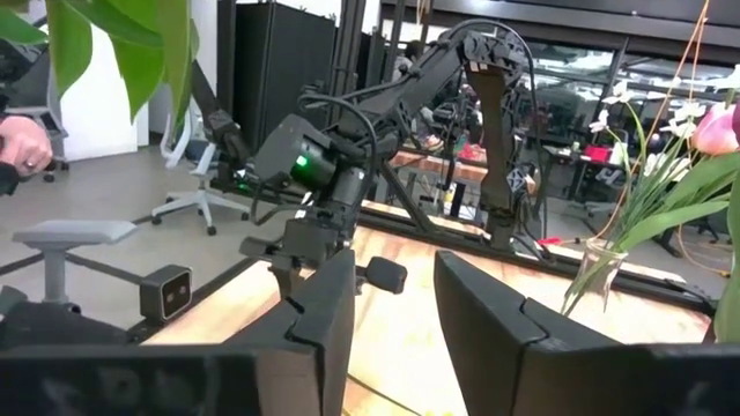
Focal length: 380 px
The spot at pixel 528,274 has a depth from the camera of 26.9 inches.
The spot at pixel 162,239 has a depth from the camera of 92.6 inches.
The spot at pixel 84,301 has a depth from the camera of 67.0 inches.
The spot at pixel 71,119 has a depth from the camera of 132.4 inches.
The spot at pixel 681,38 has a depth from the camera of 147.7 inches.
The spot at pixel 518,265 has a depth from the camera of 28.2 inches.
